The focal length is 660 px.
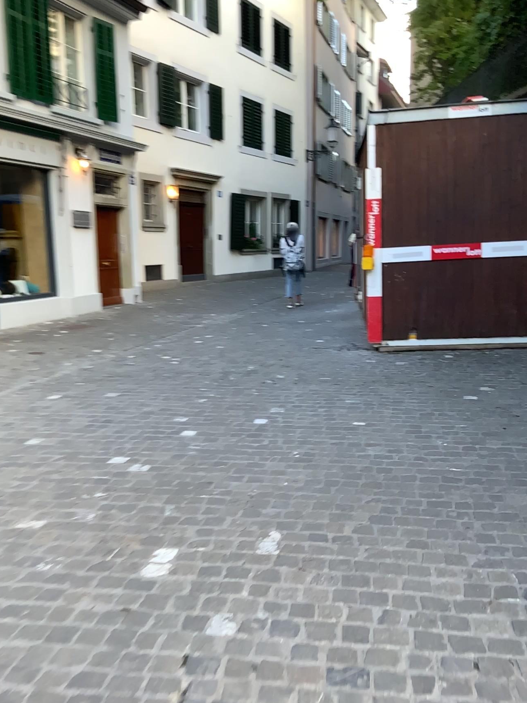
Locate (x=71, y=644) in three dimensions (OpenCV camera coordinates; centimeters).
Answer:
(-58, 88, 195)

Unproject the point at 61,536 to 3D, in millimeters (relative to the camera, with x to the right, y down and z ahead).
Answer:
(-844, 776, 2728)

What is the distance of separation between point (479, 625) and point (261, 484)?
145 cm

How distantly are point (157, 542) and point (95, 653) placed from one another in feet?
2.42

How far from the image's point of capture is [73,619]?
208cm

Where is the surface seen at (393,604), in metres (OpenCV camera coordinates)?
(0.42, 0.82, 2.13)

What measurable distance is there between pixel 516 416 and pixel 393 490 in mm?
1552

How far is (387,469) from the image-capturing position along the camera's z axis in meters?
3.42

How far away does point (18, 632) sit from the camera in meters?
2.02

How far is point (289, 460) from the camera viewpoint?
12.0 ft

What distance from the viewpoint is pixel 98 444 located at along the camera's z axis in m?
4.07

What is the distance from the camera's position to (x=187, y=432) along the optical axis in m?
4.29

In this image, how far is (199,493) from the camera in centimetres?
318

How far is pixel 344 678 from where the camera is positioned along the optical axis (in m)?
1.78

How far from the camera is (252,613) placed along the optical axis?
6.87 ft

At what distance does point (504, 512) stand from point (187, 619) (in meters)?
1.48
